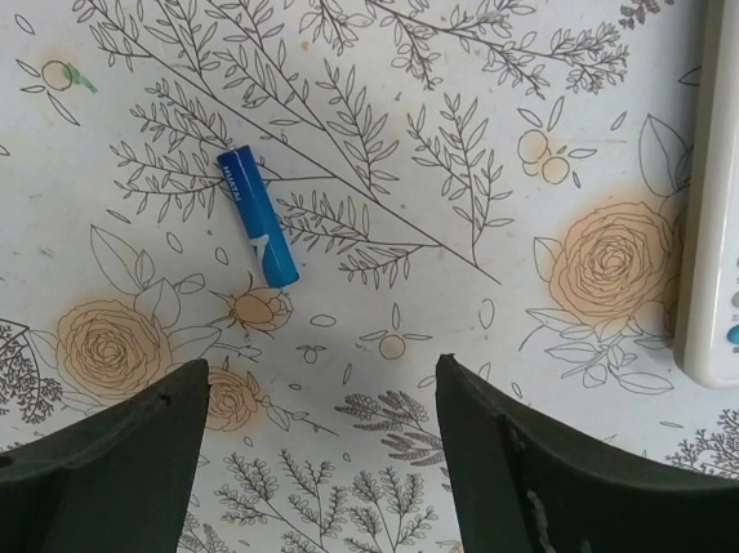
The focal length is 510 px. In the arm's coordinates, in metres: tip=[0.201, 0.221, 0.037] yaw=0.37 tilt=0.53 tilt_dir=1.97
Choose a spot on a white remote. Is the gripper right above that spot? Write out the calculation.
White remote: pixel (708, 295)
Going straight down, the gripper lands at: (324, 337)
Offset right in the image ≈ 0.112 m
Offset up in the image ≈ 0.023 m
Image right, in the arm's axes = (cos(yaw), sin(yaw)) = (cos(0.37), sin(0.37)) = (0.932, 0.362)
Image up, in the arm's axes = (-sin(yaw), cos(yaw)) = (-0.362, 0.932)
Move = offset right * image right + offset up * image up = 0.112 * (0.932, 0.362) + 0.023 * (-0.362, 0.932) = (0.096, 0.062) m
Goal = tip + move = (0.201, 0.221) + (0.096, 0.062) = (0.297, 0.283) m
Distance to move = sqrt(0.096^2 + 0.062^2) = 0.114 m
Lined up (within 0.02 m)? 0.114 >= 0.02, so no
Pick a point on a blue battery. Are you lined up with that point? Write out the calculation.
Blue battery: pixel (239, 165)
Going straight down, the gripper lands at: (324, 337)
Offset right in the image ≈ -0.024 m
Offset up in the image ≈ 0.059 m
Image right, in the arm's axes = (cos(yaw), sin(yaw)) = (cos(0.37), sin(0.37)) = (0.932, 0.362)
Image up, in the arm's axes = (-sin(yaw), cos(yaw)) = (-0.362, 0.932)
Move = offset right * image right + offset up * image up = -0.024 * (0.932, 0.362) + 0.059 * (-0.362, 0.932) = (-0.044, 0.046) m
Goal = tip + move = (0.201, 0.221) + (-0.044, 0.046) = (0.157, 0.267) m
Distance to move = sqrt((-0.044)^2 + 0.046^2) = 0.064 m
Lined up (within 0.02 m)? 0.064 >= 0.02, so no
